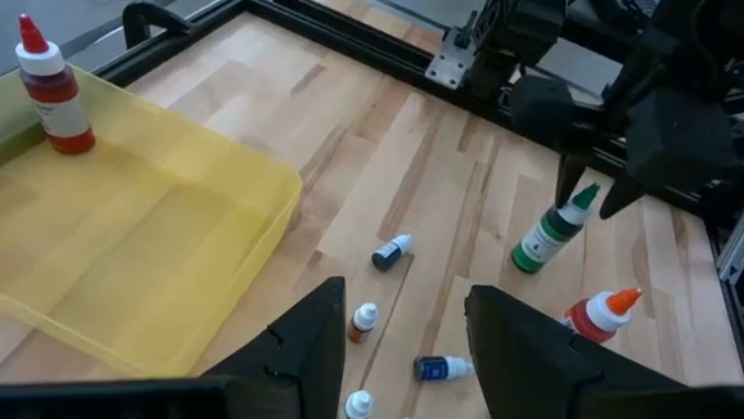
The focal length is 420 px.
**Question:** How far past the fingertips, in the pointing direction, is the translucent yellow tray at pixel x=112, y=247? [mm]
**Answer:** Around 212 millimetres to go.

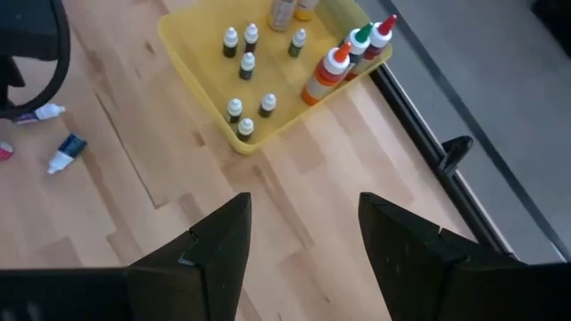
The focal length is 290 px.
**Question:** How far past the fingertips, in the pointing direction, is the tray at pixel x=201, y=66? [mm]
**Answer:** Around 317 millimetres to go.

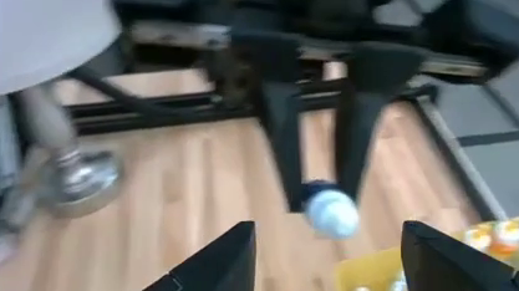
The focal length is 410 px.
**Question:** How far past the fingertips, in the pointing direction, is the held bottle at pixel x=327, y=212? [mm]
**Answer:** Around 37 millimetres to go.

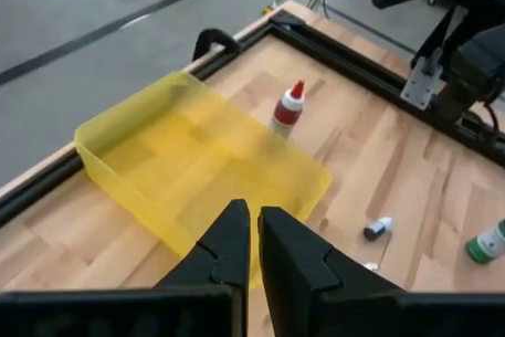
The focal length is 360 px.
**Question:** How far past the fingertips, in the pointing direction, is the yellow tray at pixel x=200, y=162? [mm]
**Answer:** Around 354 millimetres to go.

